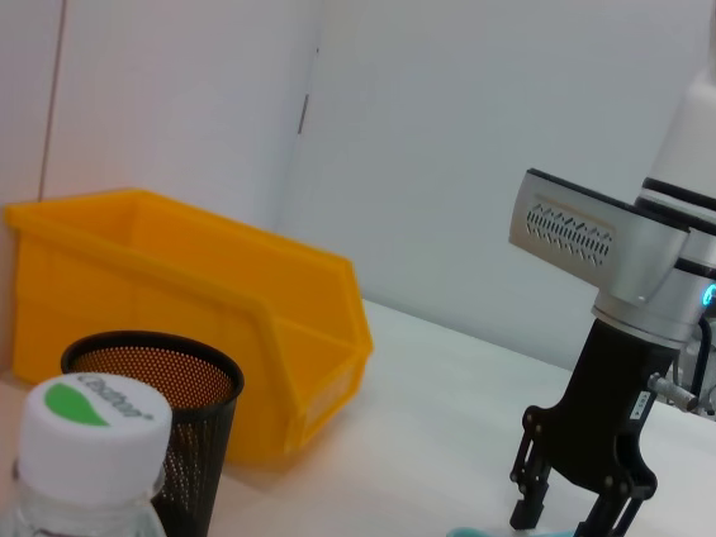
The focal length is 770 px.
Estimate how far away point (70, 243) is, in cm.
47.1
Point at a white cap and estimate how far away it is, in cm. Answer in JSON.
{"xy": [94, 433], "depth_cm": 16.7}
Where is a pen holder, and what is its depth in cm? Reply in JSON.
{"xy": [193, 374], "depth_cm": 40.6}
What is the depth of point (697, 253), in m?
0.394
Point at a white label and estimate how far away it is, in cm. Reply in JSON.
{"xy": [643, 398], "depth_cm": 41.6}
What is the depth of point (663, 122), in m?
0.784
